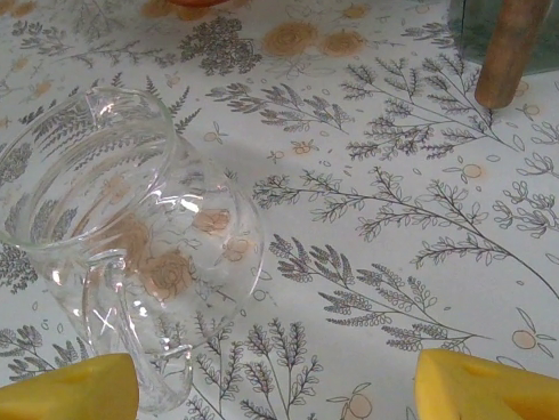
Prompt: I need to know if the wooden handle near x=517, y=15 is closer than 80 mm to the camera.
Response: no

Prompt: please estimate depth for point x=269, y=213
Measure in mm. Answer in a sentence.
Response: In this image, the depth of point x=269, y=213 is roughly 249 mm.

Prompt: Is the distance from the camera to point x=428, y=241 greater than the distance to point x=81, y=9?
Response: no

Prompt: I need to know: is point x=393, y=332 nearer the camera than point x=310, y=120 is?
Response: yes

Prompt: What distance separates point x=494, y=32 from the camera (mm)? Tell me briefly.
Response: Point x=494, y=32 appears at a camera distance of 213 mm.

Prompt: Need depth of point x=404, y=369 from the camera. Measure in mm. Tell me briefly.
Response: The picture puts point x=404, y=369 at a depth of 191 mm.

